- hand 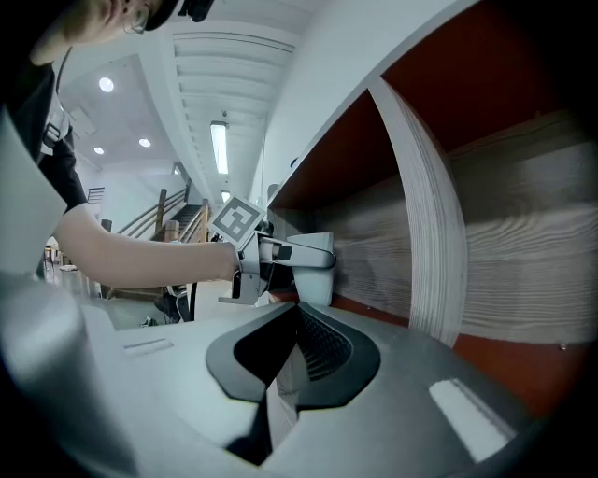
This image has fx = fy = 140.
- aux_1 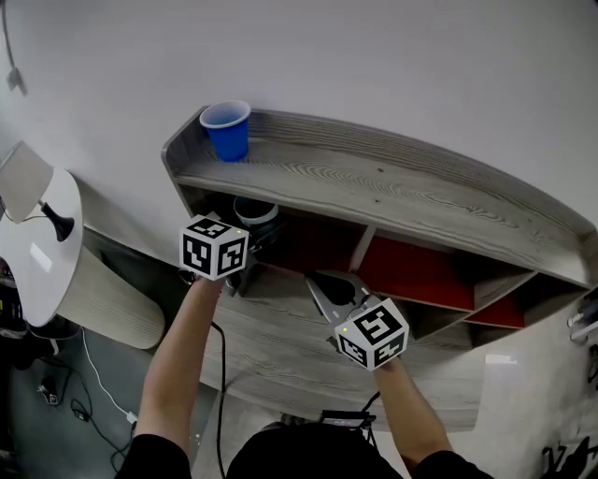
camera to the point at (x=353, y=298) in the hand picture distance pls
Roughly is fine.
about 10 inches
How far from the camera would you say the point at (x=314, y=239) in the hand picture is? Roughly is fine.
about 8 inches
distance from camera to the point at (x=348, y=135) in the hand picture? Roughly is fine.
about 4 inches
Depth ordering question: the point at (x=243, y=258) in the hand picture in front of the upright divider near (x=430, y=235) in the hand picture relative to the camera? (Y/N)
N
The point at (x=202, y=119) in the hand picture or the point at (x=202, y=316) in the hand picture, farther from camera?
the point at (x=202, y=119) in the hand picture
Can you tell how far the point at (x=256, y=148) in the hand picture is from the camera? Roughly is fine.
about 82 inches
